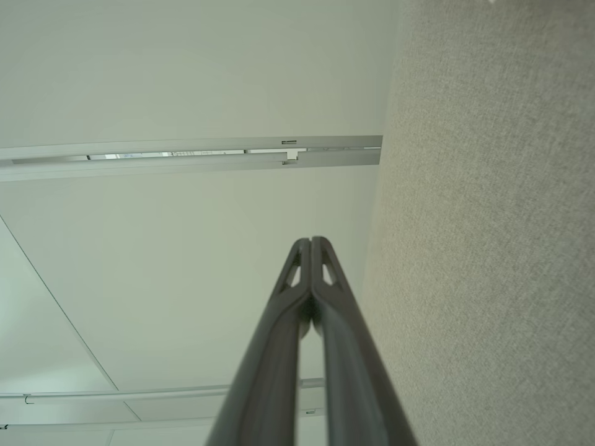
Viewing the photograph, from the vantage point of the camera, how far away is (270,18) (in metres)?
0.584

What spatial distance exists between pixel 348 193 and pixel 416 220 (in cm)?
52.0

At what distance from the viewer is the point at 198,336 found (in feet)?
3.491

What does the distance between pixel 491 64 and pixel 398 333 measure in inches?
10.82

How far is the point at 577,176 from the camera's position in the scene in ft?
0.422

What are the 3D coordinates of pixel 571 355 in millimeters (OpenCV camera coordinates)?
(127, 62, 136)

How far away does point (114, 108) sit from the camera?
2.141ft

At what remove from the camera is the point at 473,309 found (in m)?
0.204

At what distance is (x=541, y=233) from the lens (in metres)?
0.148

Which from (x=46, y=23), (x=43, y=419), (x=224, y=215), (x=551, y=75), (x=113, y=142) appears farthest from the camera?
(x=43, y=419)

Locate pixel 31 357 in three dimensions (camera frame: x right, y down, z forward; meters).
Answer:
(-0.961, 0.485, 1.081)

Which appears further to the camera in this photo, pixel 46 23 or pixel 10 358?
pixel 10 358

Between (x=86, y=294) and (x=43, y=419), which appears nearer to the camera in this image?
(x=86, y=294)

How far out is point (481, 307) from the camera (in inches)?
7.71

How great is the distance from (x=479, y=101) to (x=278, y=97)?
1.769 ft

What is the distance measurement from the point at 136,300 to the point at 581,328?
105.8 cm

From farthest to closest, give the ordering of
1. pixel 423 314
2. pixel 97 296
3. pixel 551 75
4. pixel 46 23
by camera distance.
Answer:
pixel 97 296 → pixel 46 23 → pixel 423 314 → pixel 551 75

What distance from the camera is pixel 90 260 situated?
86.3cm

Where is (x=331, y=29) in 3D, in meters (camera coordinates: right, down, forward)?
(0.069, -0.384, 0.599)

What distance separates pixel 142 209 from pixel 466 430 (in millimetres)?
789

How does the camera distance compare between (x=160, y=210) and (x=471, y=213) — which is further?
(x=160, y=210)

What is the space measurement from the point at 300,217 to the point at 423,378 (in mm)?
578

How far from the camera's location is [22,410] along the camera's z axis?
1263 millimetres
